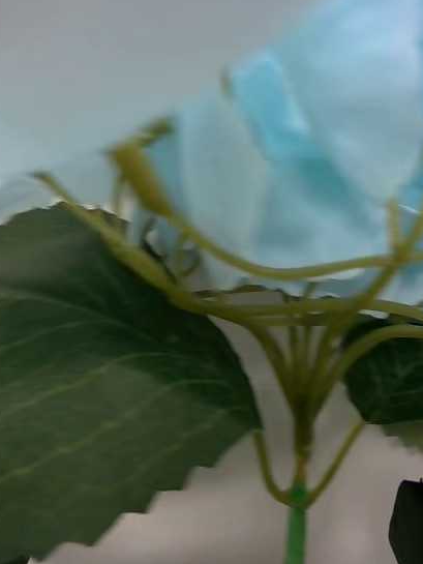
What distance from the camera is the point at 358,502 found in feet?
0.410

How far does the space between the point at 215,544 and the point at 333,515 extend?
0.124 ft

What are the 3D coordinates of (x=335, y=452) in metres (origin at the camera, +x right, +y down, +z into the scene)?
(0.039, 0.053, 0.124)

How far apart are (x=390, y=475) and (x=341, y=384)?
0.035 meters

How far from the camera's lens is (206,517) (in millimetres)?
120

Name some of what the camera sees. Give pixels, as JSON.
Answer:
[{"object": "big leaf", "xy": [92, 376]}]

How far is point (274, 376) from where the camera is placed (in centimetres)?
12.0

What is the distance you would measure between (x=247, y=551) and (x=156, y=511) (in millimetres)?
31

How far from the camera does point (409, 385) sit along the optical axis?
0.316ft

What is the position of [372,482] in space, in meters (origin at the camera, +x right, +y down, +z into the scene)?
(0.051, 0.064, 0.125)

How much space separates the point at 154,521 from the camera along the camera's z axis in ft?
0.388

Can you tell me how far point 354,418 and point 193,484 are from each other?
53mm

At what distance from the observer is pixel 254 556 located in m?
0.122

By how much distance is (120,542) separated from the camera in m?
0.117

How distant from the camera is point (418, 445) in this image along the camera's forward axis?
0.416ft
